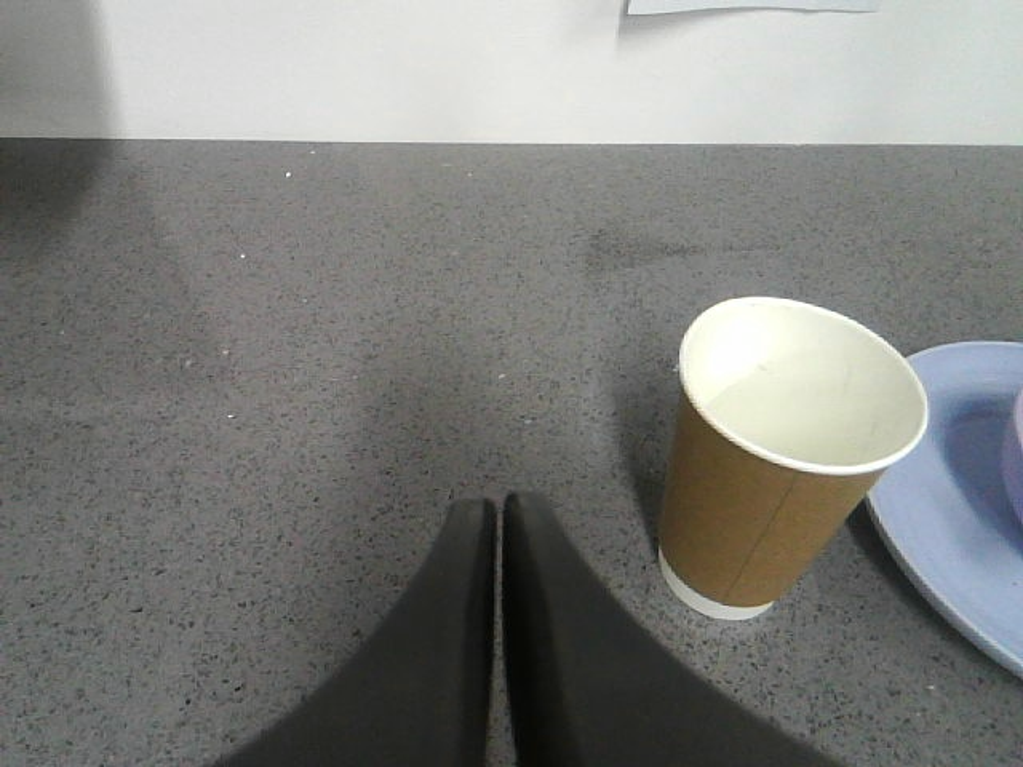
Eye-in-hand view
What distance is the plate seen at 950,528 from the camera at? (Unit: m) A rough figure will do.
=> 0.39
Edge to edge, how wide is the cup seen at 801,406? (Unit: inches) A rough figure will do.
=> 3
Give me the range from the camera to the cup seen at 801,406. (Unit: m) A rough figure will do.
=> 0.34
